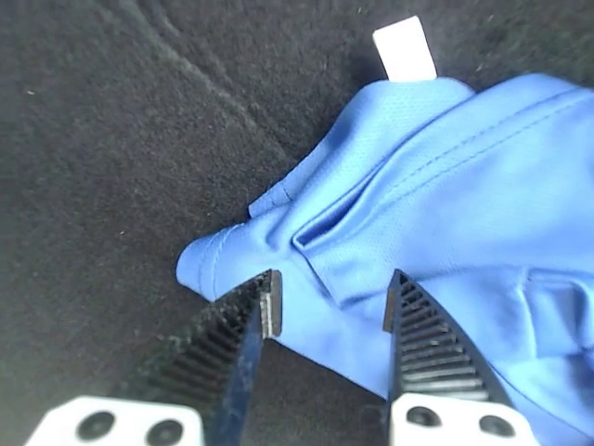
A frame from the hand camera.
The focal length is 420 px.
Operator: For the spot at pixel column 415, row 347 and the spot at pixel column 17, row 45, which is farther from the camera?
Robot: It would be the spot at pixel column 17, row 45.
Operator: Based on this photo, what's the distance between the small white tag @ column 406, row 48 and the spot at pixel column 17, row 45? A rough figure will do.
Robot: About 5 inches, straight-line.
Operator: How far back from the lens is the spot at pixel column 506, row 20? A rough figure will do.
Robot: Looks like 6 inches.
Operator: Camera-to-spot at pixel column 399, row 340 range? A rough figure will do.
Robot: It's 4 inches away.
